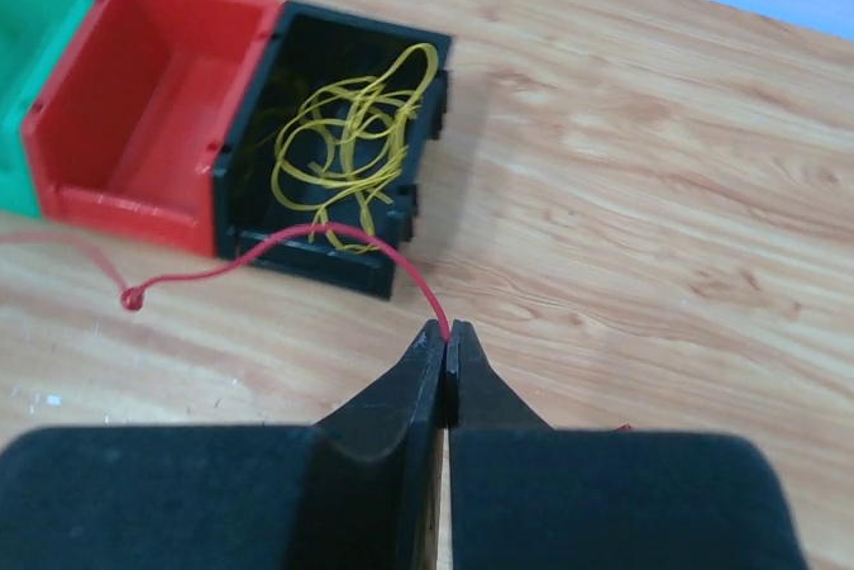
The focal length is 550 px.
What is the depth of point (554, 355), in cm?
38.3
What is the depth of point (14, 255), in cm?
38.3
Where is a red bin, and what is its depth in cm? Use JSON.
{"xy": [132, 113], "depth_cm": 41.0}
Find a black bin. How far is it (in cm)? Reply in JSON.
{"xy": [329, 44], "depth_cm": 39.6}
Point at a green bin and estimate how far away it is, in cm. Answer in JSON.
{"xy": [17, 5], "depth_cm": 41.8}
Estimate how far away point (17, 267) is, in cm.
38.0
